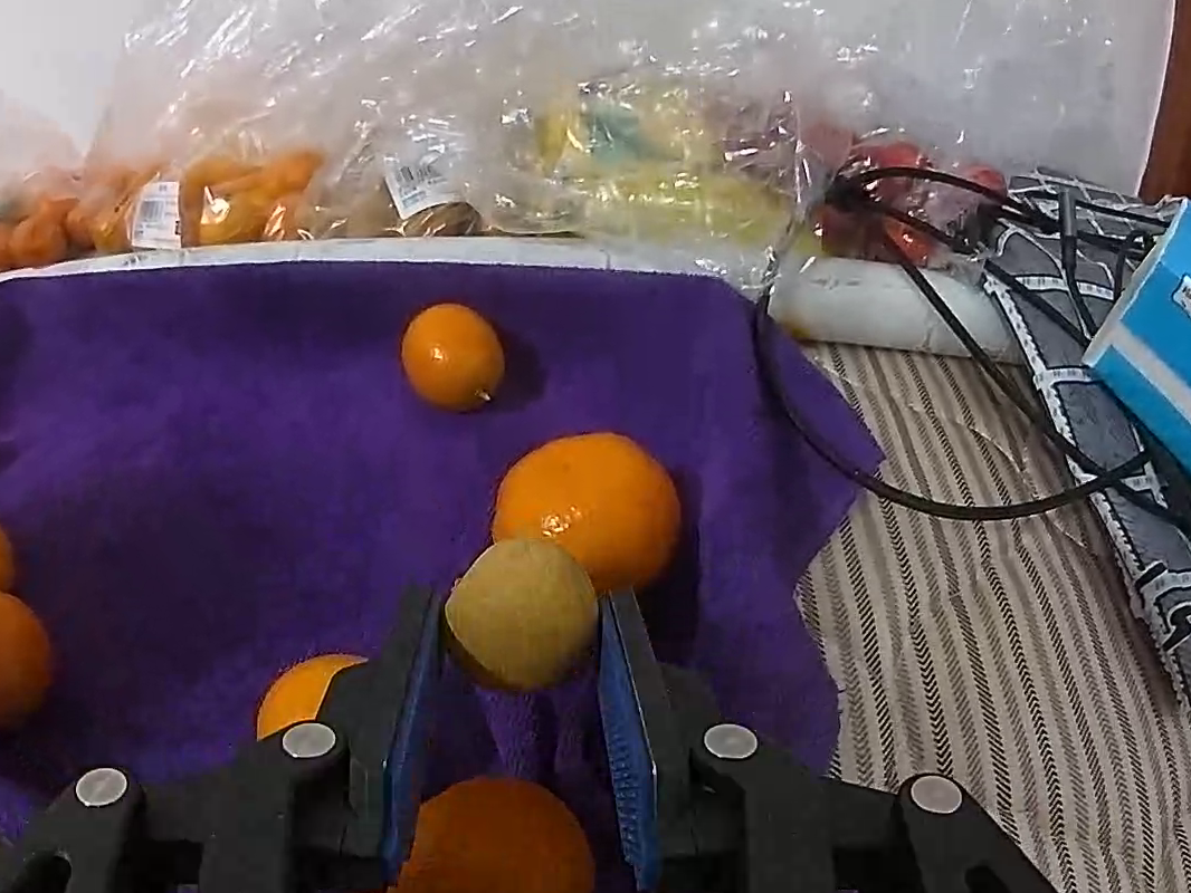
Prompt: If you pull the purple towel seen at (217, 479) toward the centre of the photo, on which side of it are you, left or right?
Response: right

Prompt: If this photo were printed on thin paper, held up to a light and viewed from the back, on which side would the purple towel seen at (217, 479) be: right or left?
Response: right

